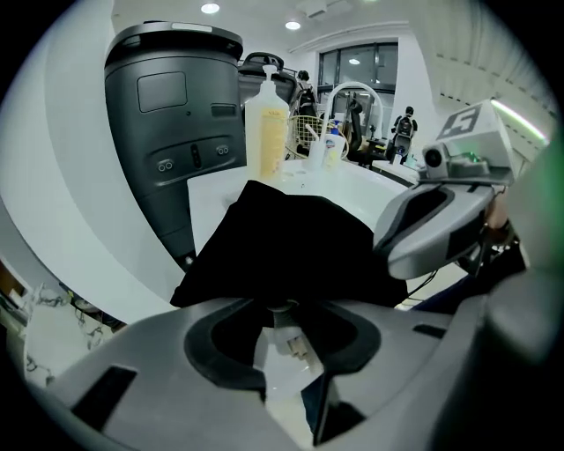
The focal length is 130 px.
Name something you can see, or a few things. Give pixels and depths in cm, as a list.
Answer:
- dark grey machine (175, 132): 31.5 cm

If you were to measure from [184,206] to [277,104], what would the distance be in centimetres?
48.3

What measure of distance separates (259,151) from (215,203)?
0.172 metres

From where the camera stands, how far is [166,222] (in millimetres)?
428

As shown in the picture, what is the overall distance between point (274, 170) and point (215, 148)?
11.53 inches

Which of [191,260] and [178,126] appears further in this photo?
[191,260]

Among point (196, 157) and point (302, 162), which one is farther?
point (302, 162)

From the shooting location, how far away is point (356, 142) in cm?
141.2

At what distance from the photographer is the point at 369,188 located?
0.478m

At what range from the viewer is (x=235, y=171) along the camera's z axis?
1.288 ft

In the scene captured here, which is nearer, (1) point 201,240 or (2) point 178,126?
(1) point 201,240

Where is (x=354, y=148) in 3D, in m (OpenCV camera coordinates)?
(0.959, -1.021, 1.479)

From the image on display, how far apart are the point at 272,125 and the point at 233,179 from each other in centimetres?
18.0

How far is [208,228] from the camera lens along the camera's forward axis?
0.204 meters

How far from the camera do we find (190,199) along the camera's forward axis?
0.264m

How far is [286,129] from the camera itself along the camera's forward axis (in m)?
0.311

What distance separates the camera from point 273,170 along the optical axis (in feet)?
1.200

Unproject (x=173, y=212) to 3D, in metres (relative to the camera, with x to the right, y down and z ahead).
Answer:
(-0.425, -0.051, 0.435)
